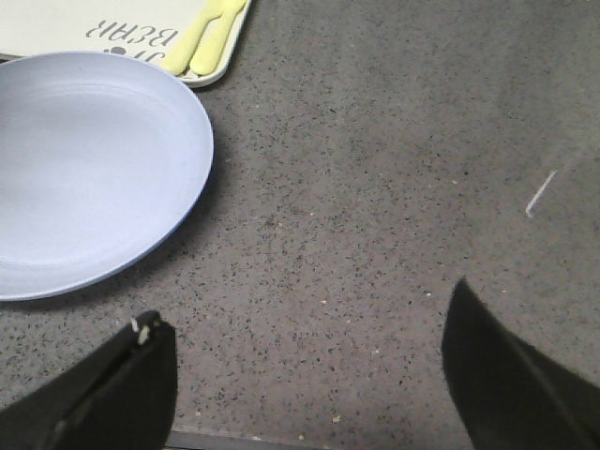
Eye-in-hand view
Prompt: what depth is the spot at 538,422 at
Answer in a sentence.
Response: It's about 0.073 m away.

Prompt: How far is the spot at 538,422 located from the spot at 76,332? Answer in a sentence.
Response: I'd say 0.280 m.

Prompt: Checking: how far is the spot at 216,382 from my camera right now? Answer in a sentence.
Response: It's roughly 0.275 m from the lens.

